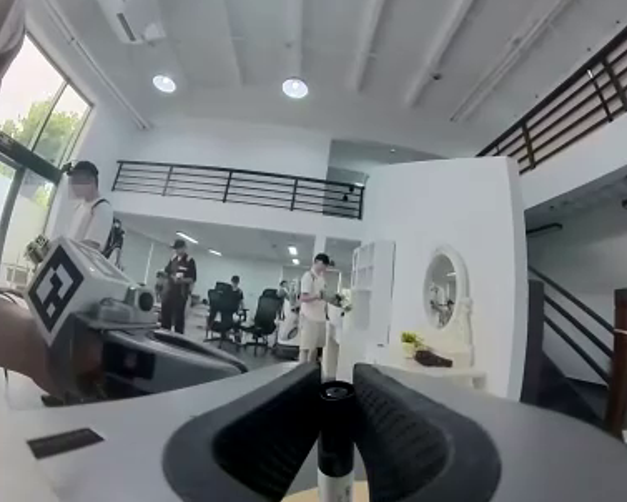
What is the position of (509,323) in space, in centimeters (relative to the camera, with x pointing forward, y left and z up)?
(107.8, -102.4, -38.8)

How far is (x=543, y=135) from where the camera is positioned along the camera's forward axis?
7.210ft

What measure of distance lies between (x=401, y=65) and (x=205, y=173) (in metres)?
5.235

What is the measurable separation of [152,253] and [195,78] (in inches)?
219.63

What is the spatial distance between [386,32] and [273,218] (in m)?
4.611

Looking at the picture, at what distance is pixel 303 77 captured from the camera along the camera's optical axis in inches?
213.05

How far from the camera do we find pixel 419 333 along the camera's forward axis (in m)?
1.876

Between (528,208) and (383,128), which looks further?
(383,128)

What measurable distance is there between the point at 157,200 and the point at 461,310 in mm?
6573

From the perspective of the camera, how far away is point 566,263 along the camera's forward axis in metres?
2.531

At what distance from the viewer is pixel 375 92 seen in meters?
5.584

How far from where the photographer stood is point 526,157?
2.485 m

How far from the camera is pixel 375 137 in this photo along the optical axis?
5829 mm

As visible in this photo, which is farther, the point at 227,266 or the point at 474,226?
the point at 227,266

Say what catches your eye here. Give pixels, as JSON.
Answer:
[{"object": "upright marker", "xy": [336, 491]}]

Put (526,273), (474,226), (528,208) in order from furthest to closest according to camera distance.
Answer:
(528,208)
(474,226)
(526,273)

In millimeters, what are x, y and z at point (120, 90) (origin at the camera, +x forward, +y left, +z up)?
(4808, 4823, 3890)

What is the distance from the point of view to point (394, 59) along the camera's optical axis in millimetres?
4530
